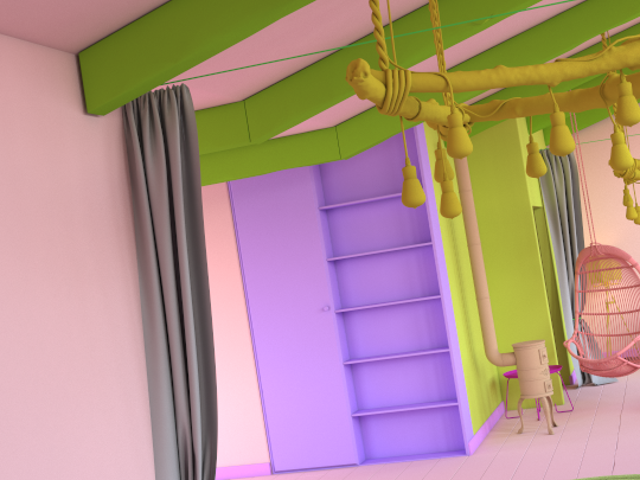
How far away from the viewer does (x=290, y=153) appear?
28.6 feet

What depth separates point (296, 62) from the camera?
6.35 meters

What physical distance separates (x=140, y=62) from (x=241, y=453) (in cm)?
583

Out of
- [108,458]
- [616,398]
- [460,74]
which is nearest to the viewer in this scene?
[460,74]

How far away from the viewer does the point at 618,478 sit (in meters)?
7.30

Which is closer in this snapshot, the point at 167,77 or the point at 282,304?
the point at 167,77

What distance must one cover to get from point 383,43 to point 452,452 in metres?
5.93

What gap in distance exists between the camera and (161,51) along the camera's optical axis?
15.1 ft

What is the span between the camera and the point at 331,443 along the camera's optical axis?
9472mm

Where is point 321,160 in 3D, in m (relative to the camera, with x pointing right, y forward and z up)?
(0.01, 8.62, 0.65)

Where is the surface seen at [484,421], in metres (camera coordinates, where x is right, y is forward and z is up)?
(1.56, 10.02, -1.72)

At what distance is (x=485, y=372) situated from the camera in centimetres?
1051

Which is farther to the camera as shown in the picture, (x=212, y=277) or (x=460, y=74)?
(x=212, y=277)

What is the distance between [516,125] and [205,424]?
6958mm

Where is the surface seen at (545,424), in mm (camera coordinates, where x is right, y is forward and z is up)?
(2148, 10037, -1759)

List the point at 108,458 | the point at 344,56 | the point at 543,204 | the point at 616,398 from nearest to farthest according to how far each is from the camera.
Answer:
the point at 108,458, the point at 344,56, the point at 616,398, the point at 543,204

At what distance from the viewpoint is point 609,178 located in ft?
45.8

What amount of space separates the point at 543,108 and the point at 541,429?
17.9ft

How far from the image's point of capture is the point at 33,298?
4132 millimetres

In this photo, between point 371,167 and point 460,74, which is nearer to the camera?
point 460,74

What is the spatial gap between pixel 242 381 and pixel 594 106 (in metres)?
5.62

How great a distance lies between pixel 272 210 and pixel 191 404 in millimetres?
4826

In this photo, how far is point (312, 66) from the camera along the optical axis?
6514 mm
